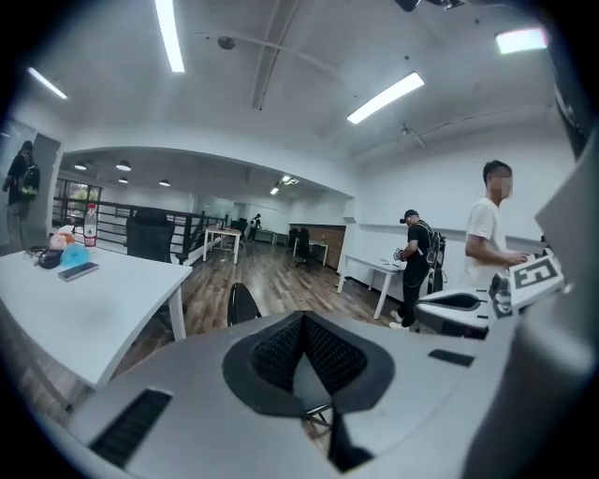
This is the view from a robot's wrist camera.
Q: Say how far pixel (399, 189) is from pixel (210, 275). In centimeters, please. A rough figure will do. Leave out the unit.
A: 415
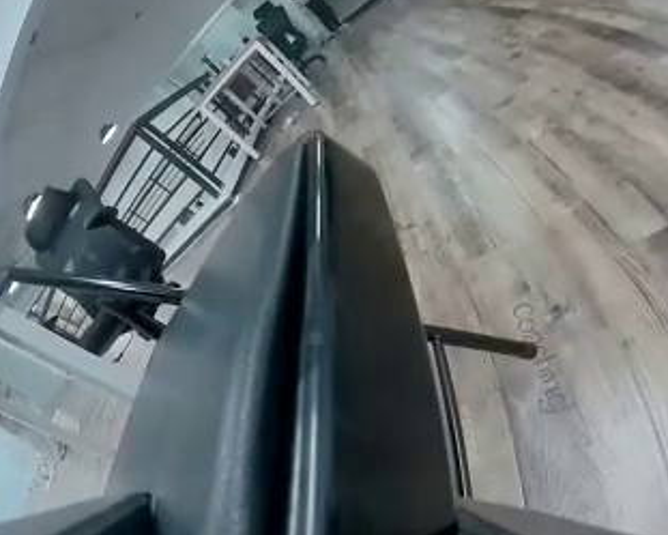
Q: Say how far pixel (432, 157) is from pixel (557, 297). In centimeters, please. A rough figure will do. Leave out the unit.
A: 68
